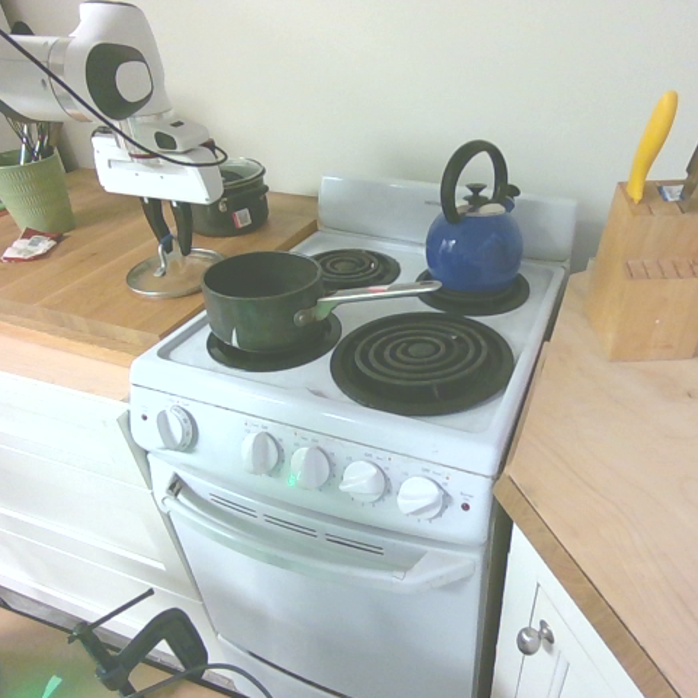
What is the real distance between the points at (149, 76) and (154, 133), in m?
0.072
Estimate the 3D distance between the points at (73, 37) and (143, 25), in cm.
10.0
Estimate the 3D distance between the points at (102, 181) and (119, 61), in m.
0.248
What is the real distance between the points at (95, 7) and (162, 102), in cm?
12.3
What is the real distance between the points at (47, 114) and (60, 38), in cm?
8.9
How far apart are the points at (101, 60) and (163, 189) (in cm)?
20.7
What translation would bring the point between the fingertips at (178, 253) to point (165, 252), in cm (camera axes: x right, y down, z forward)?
-1.8, -0.1, -0.7
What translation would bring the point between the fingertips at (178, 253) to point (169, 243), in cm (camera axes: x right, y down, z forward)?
-1.3, -1.6, -0.3
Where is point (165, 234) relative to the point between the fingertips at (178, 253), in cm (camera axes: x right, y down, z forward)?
-1.4, -2.7, -1.5
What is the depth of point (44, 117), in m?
0.690
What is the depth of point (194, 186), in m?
0.808
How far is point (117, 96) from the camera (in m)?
0.668
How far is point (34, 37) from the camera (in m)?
0.657
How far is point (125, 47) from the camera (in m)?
0.678
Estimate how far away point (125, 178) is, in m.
0.839
